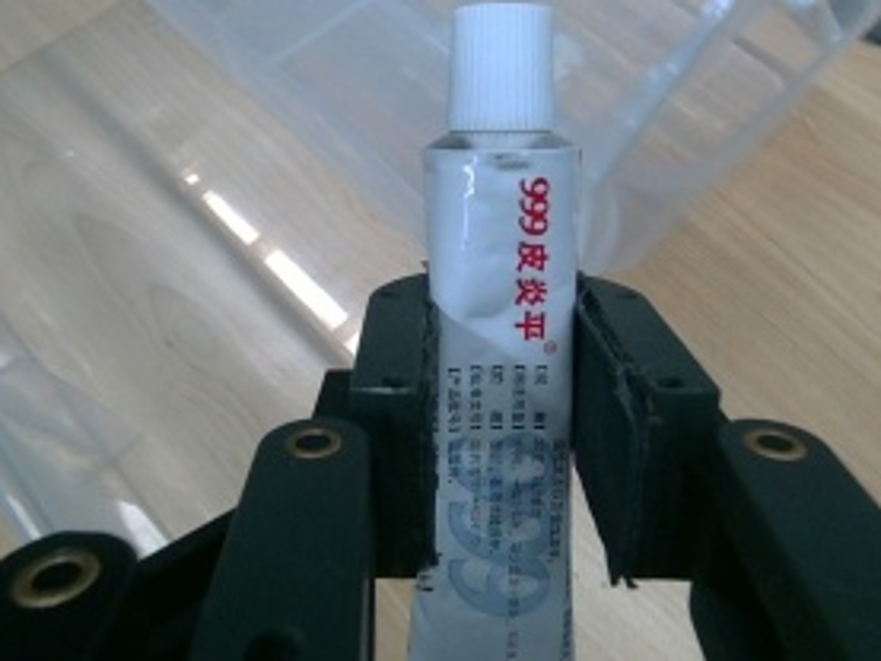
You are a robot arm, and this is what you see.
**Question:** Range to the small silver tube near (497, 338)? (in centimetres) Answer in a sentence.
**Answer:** The z-distance from the camera to the small silver tube near (497, 338) is 9 centimetres.

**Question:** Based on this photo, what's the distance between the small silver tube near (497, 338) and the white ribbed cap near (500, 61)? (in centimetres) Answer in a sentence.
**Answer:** A string stretched from the small silver tube near (497, 338) to the white ribbed cap near (500, 61) would measure 4 centimetres.

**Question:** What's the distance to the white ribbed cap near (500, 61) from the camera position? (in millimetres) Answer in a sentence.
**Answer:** Relative to the camera, the white ribbed cap near (500, 61) sits at a depth of 92 millimetres.

